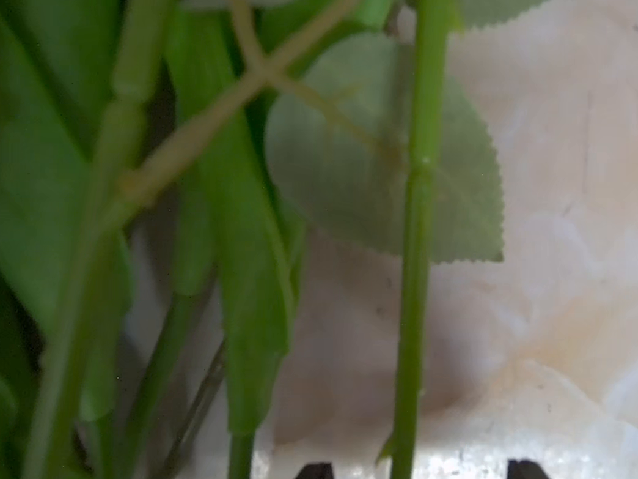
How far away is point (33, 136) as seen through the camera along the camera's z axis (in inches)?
3.04

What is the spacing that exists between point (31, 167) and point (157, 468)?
0.247 feet

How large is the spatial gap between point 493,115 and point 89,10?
8.3cm

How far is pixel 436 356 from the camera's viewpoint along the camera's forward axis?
10.6cm

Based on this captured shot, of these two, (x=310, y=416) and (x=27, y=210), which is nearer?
(x=27, y=210)

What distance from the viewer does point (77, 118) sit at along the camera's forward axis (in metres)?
0.078

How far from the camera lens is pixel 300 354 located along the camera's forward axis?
110 millimetres

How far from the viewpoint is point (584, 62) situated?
0.096m

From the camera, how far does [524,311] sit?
10.3 cm

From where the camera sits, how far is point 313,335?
4.30 inches

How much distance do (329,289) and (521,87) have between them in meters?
0.069

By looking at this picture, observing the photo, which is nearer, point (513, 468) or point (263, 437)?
point (513, 468)

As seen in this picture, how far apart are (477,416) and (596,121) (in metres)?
0.082

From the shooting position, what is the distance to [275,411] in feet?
0.367

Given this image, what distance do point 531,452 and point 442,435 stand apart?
2.7 centimetres

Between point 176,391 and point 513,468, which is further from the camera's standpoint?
point 176,391

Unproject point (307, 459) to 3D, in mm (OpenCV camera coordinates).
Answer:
(-2, 55, 112)

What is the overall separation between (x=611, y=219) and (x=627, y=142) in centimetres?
2.0

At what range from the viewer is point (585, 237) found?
9.9cm

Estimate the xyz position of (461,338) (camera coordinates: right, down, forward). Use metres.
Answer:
(0.039, 0.025, 0.105)

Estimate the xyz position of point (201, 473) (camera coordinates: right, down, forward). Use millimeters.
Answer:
(-28, 57, 115)
